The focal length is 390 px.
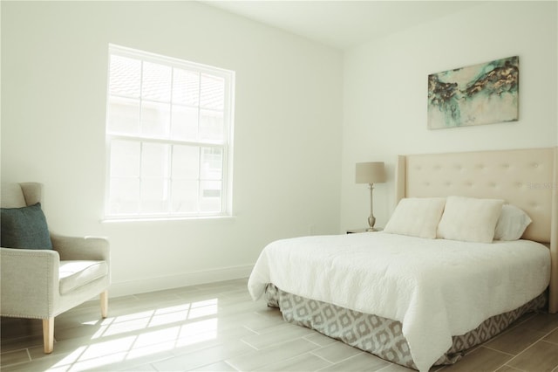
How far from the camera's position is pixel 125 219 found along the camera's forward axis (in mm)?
3652

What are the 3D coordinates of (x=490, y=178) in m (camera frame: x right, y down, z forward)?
(2.05, -0.07, 3.83)

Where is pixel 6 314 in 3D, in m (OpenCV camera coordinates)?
(-1.64, 0.77, 2.37)

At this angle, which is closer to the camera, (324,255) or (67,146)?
(324,255)

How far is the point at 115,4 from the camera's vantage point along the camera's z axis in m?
3.54

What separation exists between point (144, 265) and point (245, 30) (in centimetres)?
274

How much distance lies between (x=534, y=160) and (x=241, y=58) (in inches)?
122

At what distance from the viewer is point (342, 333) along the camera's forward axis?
2.58m

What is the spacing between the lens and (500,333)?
2.77 metres

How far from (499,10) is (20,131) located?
4.47 metres

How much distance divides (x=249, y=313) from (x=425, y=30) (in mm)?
3654

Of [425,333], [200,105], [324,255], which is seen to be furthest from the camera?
[200,105]

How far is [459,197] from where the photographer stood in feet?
12.4

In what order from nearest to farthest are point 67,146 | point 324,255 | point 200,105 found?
1. point 324,255
2. point 67,146
3. point 200,105

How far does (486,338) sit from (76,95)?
12.0 feet

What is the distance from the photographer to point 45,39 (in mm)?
3195

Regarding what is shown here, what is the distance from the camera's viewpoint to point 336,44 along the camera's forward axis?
523 cm

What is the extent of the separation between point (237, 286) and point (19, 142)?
2.31m

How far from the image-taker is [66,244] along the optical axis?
2.97m

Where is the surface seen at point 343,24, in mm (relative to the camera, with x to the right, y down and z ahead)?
(755, -1880, 4582)

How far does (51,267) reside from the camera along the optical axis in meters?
2.33

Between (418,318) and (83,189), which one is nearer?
(418,318)

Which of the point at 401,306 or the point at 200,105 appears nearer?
the point at 401,306
